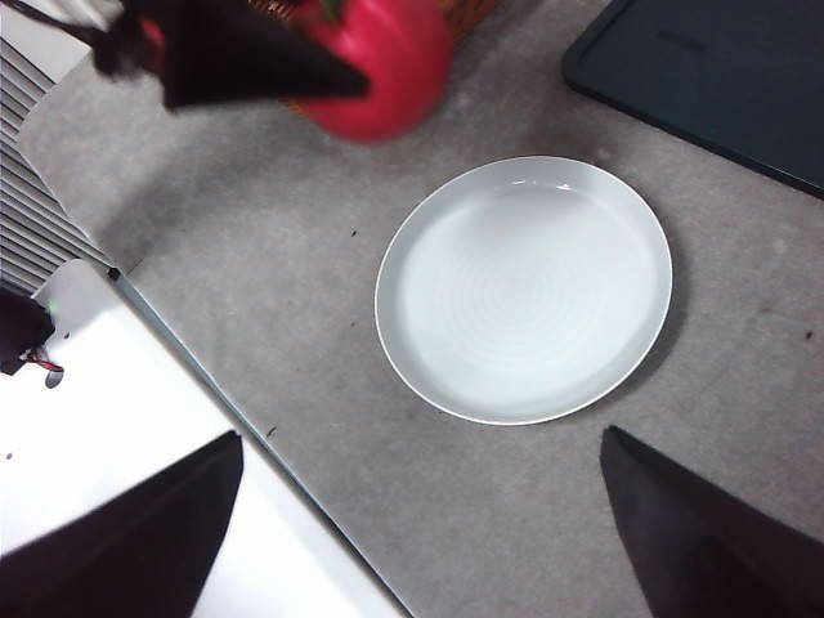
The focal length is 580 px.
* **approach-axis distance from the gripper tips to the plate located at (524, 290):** 24.8 cm
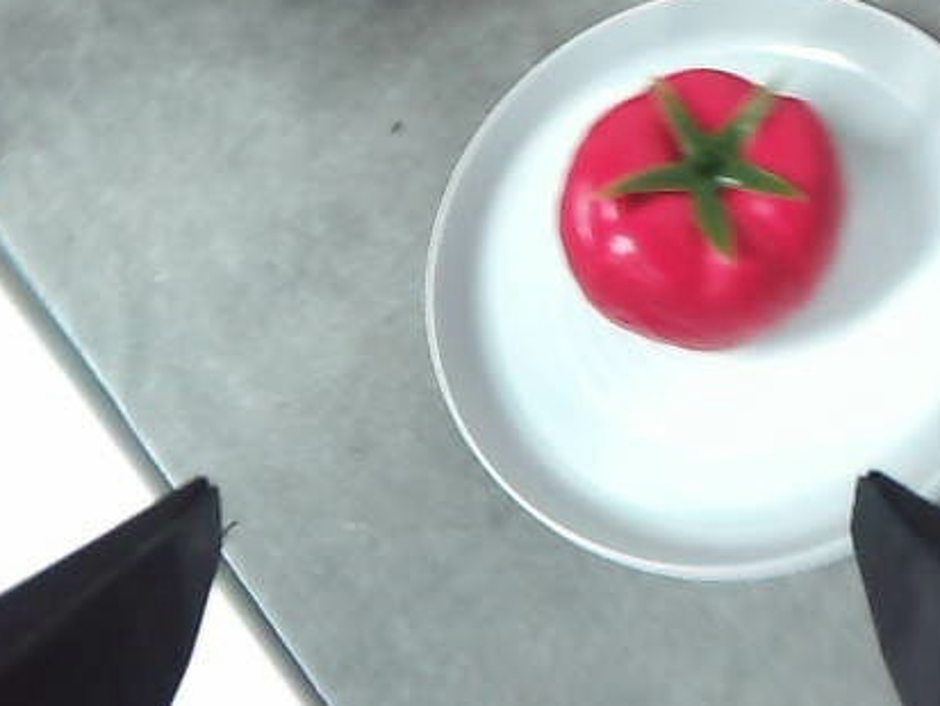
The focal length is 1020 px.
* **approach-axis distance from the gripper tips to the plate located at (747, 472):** 15.3 cm
